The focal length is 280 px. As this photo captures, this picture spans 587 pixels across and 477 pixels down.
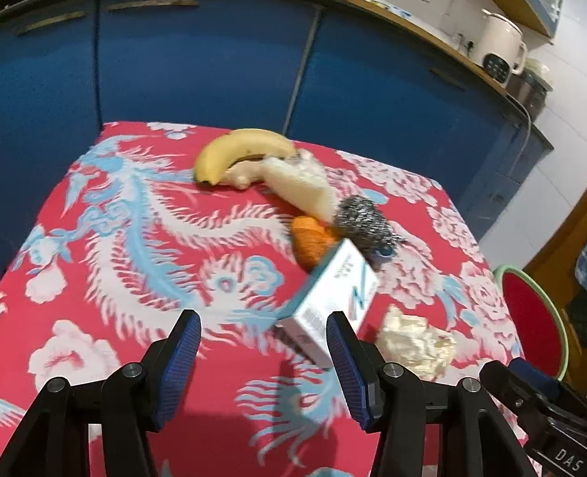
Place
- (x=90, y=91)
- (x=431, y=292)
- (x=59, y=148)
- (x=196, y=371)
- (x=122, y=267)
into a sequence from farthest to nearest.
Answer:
1. (x=59, y=148)
2. (x=90, y=91)
3. (x=431, y=292)
4. (x=122, y=267)
5. (x=196, y=371)

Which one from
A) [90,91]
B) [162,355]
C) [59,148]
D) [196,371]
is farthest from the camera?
[59,148]

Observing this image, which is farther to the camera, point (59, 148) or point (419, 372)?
point (59, 148)

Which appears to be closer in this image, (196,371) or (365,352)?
(365,352)

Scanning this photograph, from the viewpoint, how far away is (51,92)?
297 mm

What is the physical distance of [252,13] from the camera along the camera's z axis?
0.34 m

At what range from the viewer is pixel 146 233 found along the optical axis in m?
0.21

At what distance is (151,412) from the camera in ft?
0.18

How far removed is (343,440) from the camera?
14.2 centimetres

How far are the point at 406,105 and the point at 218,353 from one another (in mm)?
637

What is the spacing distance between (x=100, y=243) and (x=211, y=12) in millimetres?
399

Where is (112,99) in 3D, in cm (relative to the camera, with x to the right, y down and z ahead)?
(-31.9, -25.6, 37.2)

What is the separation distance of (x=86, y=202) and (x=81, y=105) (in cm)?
30.6

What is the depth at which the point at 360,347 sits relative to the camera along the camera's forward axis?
9.1 centimetres

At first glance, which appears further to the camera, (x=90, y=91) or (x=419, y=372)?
(x=90, y=91)

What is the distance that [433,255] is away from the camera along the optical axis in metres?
0.30

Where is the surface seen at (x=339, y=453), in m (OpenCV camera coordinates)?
(0.033, 0.136, 0.135)

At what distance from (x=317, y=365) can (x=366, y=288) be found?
7.2cm

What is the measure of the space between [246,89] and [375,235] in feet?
1.25

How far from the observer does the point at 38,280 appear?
0.480 ft

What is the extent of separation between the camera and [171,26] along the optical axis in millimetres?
317

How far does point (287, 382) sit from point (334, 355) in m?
0.08

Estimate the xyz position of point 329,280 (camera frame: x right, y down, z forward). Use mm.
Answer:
(25, 29, 187)
